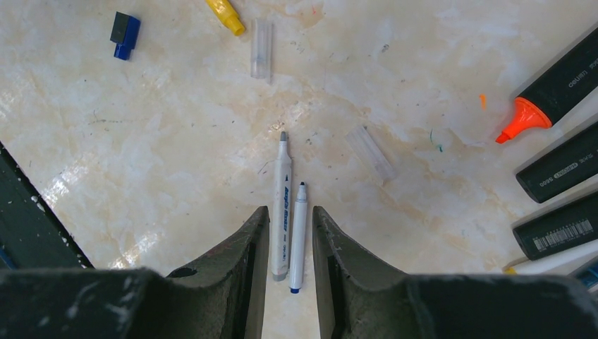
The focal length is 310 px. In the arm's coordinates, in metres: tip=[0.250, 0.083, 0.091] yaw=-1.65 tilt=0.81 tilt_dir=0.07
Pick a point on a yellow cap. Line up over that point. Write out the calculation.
Yellow cap: at (233, 24)
Going straight down, the gripper lands at: (309, 191)
Offset right in the image ≈ -0.055 m
Offset up in the image ≈ 0.120 m
Image right, in the arm's axes = (cos(yaw), sin(yaw)) = (cos(-1.65), sin(-1.65)) = (-0.079, -0.997)
Image up, in the arm's axes = (-sin(yaw), cos(yaw)) = (0.997, -0.079)
Move = offset right × image right + offset up × image up = -0.055 × (-0.079, -0.997) + 0.120 × (0.997, -0.079) = (0.124, 0.045) m
New position = tip + move = (0.250, 0.083) + (0.124, 0.045) = (0.374, 0.128) m
Length of the move = √(0.124² + 0.045²) = 0.132 m
Lined up already (within 0.02 m)? 0.132 ≥ 0.02, so no
